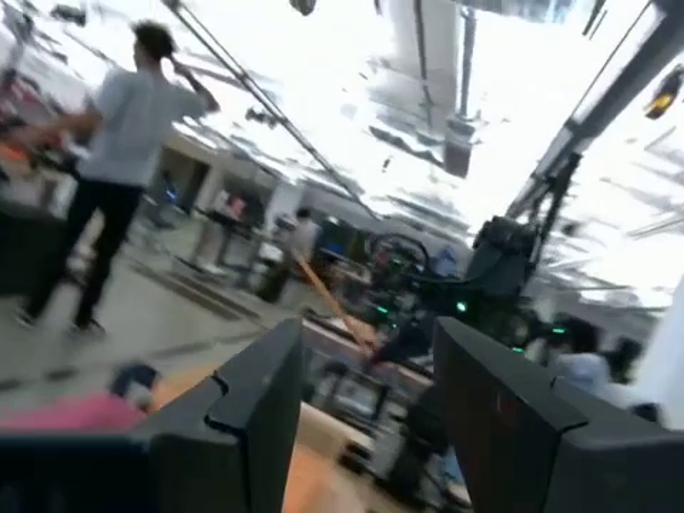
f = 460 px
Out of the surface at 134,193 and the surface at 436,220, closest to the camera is the surface at 134,193.
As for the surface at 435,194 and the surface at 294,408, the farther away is the surface at 435,194.
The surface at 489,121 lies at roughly 4.31 m from the camera.
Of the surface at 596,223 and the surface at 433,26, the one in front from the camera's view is the surface at 433,26.
